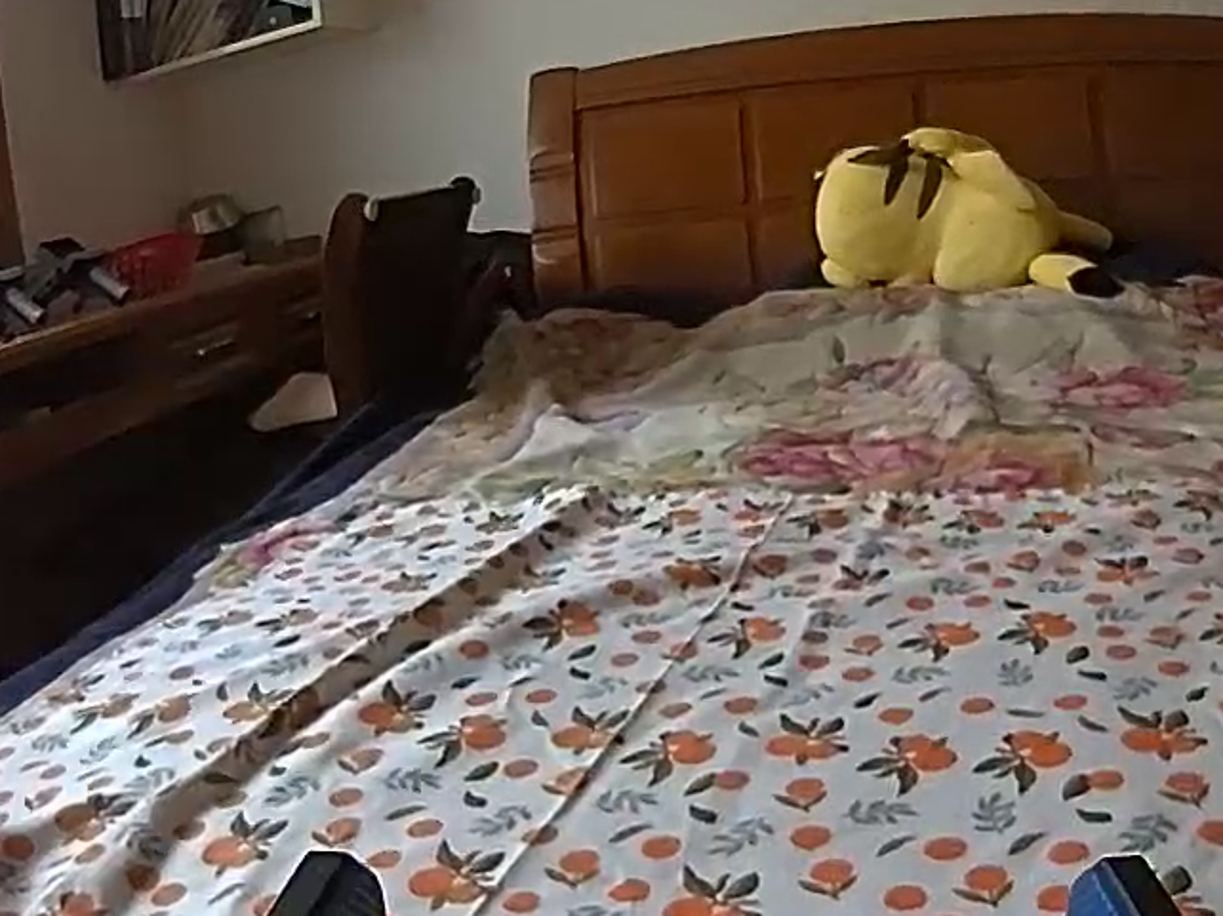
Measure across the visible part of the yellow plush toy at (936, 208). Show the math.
True span ≈ 39.7 cm
Opposite edges: (815, 205), (1067, 212)
Span in pixels = √((1067 − 815)² + (212 − 205)²) = 252 px
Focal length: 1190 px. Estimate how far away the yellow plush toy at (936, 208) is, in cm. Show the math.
Depth = focal length × true span / span in pixels = 1190 × 39.7 / 252 = 187.5 cm
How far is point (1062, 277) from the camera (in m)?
1.691
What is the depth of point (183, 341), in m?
1.757
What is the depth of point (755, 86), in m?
1.983
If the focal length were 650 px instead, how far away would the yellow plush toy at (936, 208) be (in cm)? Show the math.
Depth = focal length × true span / span in pixels = 650 × 39.7 / 252 = 102.4 cm
